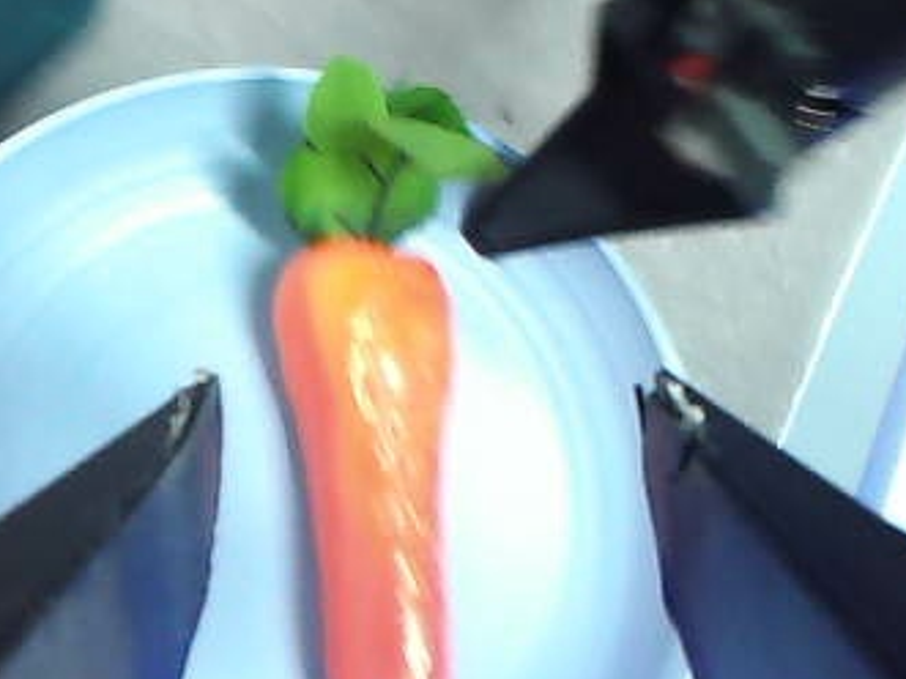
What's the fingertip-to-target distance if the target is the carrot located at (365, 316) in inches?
6.7 inches
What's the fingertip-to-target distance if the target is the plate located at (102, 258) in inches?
8.9 inches
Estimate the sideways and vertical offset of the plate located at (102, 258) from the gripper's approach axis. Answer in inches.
left by 3.6 inches and down by 2.8 inches
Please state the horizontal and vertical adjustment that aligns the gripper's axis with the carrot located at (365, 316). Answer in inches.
left by 0.7 inches and down by 2.7 inches
